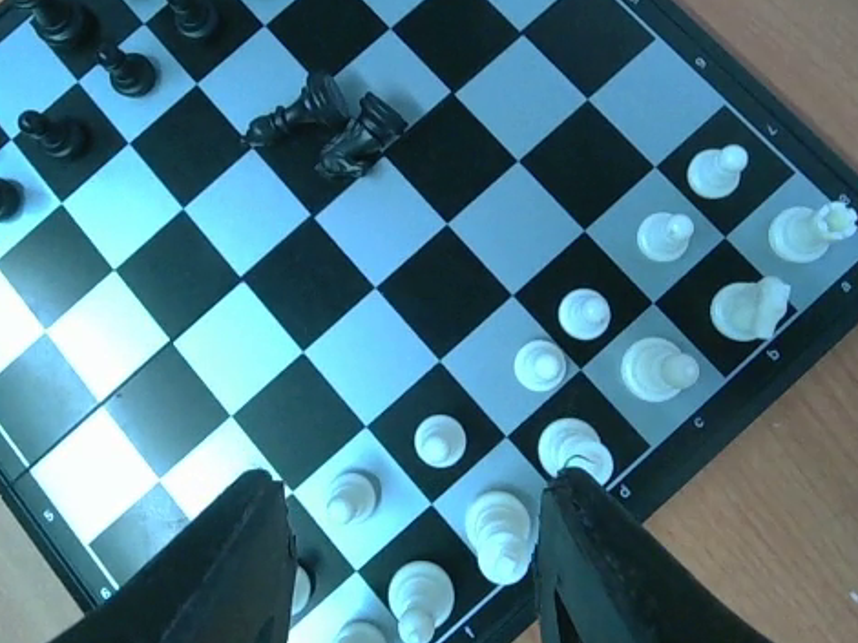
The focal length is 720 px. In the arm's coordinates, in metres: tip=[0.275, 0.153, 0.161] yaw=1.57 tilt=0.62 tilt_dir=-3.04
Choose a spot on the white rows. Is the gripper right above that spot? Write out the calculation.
White rows: at (550, 366)
Where the gripper would land: (442, 433)
Offset right in the image ≈ 0.034 m
Offset up in the image ≈ 0.021 m
Image right, in the arm's axes = (cos(yaw), sin(yaw)) = (cos(1.57), sin(1.57)) = (0.001, 1.000)
Image up, in the arm's axes = (-sin(yaw), cos(yaw)) = (-1.000, 0.001)
Move = offset right × image right + offset up × image up = 0.034 × (0.001, 1.000) + 0.021 × (-1.000, 0.001) = (-0.021, 0.034) m
New position = tip + move = (0.275, 0.153) + (-0.021, 0.034) = (0.254, 0.187) m
Distance to move = √((-0.021)² + 0.034²) = 0.040 m
Lined up (within 0.02 m)? 0.040 ≥ 0.02, so no
